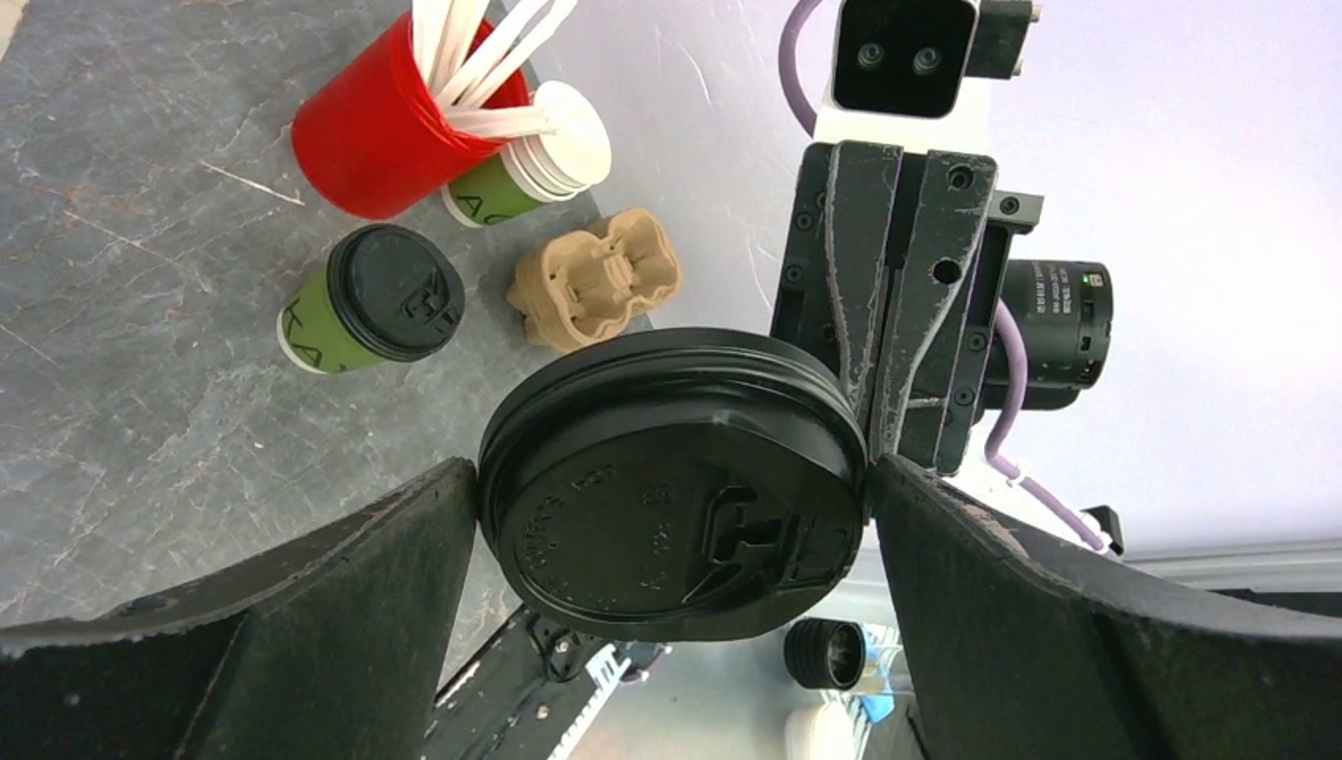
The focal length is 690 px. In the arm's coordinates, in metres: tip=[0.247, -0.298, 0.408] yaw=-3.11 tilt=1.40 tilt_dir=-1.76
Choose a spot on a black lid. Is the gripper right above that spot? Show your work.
Black lid: pixel (673, 458)
Where the gripper would land: (114, 600)
Error right in the picture ≈ -0.016 m, after correcting for the viewing angle (in raw pixels, the point is right of the landing spot)
Error up in the picture ≈ -0.004 m
Picture right, in the arm's axes = (cos(yaw), sin(yaw)) = (cos(-3.11), sin(-3.11)) = (-1.000, -0.032)
Picture up, in the arm's axes = (-sin(yaw), cos(yaw)) = (0.032, -1.000)
Move = error right * picture right + error up * picture up = -0.016 * (-1.000, -0.032) + (-0.004) * (0.032, -1.000) = (0.016, 0.005) m
Target = tip + move = (0.247, -0.298) + (0.016, 0.005) = (0.263, -0.293) m
Distance to move = sqrt(0.016^2 + 0.005^2) = 0.017 m
Lined up (within 0.02 m)? 0.017 < 0.02, so yes
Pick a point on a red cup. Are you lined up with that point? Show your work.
Red cup: pixel (379, 149)
Where the gripper would land: (114, 600)
Error right in the picture ≈ 0.052 m
Error up in the picture ≈ 0.305 m
Picture right, in the arm's axes = (cos(yaw), sin(yaw)) = (cos(-3.11), sin(-3.11)) = (-1.000, -0.032)
Picture up, in the arm's axes = (-sin(yaw), cos(yaw)) = (0.032, -1.000)
Move = error right * picture right + error up * picture up = 0.052 * (-1.000, -0.032) + 0.305 * (0.032, -1.000) = (-0.042, -0.307) m
Target = tip + move = (0.247, -0.298) + (-0.042, -0.307) = (0.205, -0.605) m
Distance to move = sqrt((-0.042)^2 + (-0.307)^2) = 0.310 m
Lined up (within 0.02 m)? 0.310 >= 0.02, so no
